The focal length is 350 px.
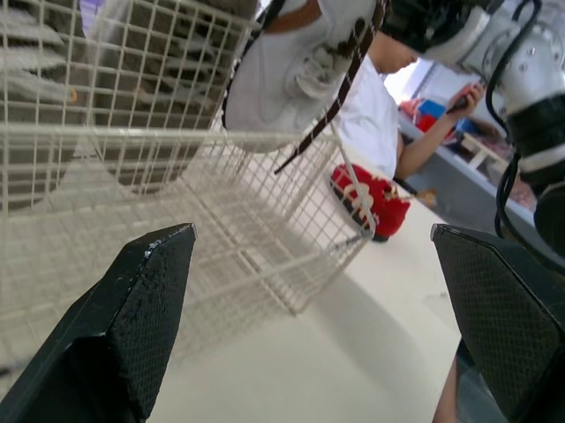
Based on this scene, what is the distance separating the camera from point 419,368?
33.2 centimetres

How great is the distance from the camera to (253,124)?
0.756ft

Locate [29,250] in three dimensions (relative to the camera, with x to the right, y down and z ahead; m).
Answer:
(-0.175, 0.028, 0.239)

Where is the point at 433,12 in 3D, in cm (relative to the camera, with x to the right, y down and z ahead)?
(11.9, -15.5, 26.9)

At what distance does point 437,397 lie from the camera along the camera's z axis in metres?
0.314

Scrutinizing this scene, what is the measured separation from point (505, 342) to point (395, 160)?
1.087m

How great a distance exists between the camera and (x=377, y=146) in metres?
1.025

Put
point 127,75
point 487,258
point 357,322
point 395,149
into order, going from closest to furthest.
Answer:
point 487,258 → point 127,75 → point 357,322 → point 395,149

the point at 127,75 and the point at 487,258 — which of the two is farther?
the point at 127,75

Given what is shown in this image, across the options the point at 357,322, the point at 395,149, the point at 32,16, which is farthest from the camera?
the point at 395,149

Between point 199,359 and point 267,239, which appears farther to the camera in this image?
point 267,239

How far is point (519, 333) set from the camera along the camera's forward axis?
65 mm

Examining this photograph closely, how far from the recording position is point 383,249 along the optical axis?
0.482m

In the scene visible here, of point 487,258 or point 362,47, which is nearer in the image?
point 487,258

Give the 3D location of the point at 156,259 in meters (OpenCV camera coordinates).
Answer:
(-0.027, 0.011, 0.075)

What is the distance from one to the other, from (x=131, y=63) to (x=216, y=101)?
0.234 ft

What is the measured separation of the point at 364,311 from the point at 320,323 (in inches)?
2.58

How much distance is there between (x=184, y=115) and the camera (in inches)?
10.39

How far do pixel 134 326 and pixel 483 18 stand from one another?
32.6cm

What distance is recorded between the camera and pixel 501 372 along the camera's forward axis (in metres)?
0.070

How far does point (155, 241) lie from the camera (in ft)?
0.256

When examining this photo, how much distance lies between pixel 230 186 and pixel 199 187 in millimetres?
35

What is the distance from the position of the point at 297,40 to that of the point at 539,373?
196 millimetres
